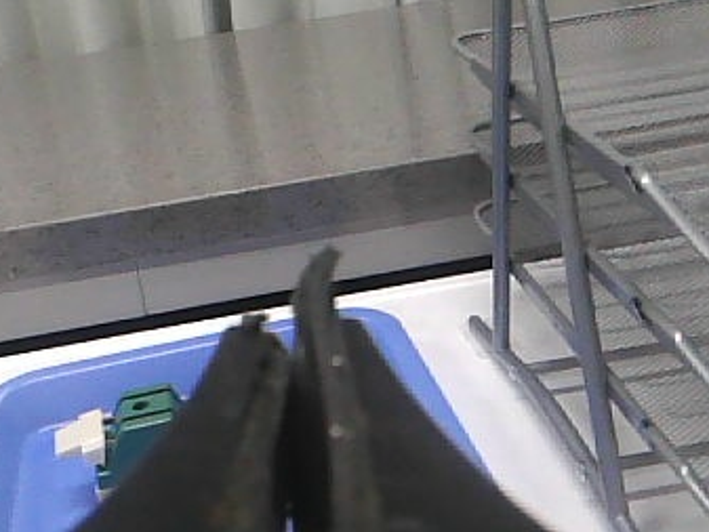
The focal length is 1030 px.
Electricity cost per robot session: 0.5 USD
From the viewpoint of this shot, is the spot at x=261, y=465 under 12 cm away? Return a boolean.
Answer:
true
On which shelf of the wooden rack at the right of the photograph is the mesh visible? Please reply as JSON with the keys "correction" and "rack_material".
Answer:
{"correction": "The rack at the right is not wooden; it appears to be metal, and mesh is visible on more than one of its shelves.", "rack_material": "metal"}
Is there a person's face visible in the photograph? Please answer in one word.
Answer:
No
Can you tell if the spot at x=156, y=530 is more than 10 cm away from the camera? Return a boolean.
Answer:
false
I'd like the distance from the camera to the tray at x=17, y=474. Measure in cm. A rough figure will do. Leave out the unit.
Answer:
60
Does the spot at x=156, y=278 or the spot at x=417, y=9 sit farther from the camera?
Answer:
spot at x=417, y=9
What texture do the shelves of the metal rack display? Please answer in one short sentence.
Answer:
The shelves have a fine wire mesh texture.
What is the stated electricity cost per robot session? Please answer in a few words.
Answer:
0.5 USD per session
